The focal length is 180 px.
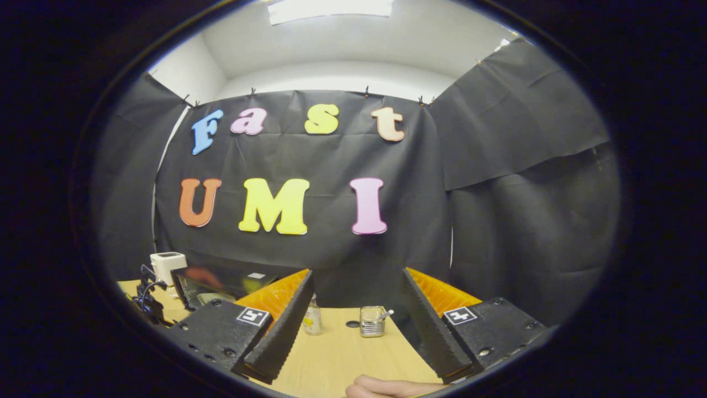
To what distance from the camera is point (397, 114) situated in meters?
1.003

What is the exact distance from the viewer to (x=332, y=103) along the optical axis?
3.214 ft

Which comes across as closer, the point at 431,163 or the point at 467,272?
the point at 467,272

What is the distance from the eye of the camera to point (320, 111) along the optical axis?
3.128 feet

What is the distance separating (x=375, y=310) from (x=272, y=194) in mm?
749

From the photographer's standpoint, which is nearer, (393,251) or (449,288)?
(449,288)

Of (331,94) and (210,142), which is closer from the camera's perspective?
(210,142)

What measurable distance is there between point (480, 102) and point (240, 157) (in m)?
1.336

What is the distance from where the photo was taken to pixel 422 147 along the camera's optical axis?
3.174 ft

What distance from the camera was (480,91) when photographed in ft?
1.816

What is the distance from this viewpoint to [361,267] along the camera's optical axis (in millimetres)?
810

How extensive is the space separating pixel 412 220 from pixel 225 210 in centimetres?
99.3

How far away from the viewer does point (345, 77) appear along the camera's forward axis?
106.0 centimetres

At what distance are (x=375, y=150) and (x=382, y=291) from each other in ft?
2.773

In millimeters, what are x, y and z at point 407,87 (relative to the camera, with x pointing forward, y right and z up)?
(1083, 427, 1042)

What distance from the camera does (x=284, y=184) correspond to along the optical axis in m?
0.853

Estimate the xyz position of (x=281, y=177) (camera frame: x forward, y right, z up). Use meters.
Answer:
(0.858, -0.372, 0.150)
